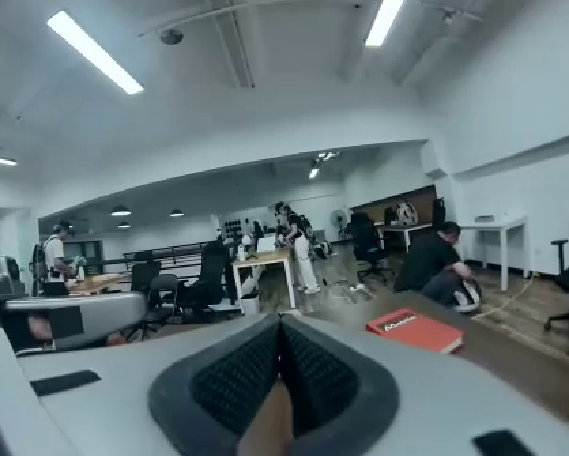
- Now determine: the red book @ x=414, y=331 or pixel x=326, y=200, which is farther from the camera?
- Pixel x=326, y=200 is more distant.
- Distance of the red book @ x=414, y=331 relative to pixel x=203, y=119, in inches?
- Around 125.5 in.
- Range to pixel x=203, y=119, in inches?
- Estimated at 102.1 in.
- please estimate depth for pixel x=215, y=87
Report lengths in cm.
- 256.9 cm.
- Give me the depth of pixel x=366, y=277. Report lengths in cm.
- 318.3 cm from the camera.
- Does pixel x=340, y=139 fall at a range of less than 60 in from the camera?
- no
